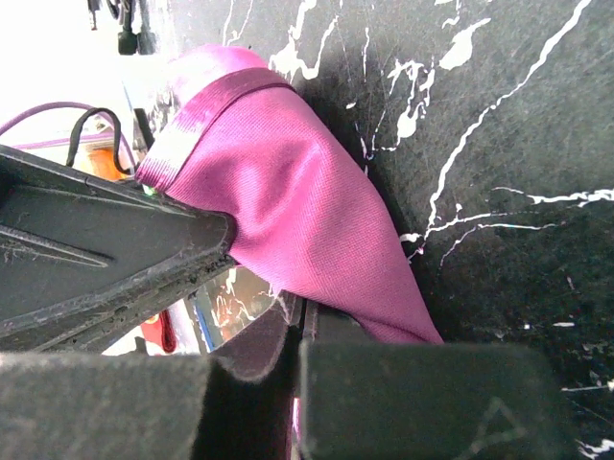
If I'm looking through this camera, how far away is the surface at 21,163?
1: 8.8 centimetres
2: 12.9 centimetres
2
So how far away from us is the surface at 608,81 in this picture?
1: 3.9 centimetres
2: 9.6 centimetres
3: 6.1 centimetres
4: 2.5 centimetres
3
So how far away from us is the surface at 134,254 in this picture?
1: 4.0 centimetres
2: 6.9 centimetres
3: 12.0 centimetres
3
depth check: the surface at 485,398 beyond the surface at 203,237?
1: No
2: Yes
1
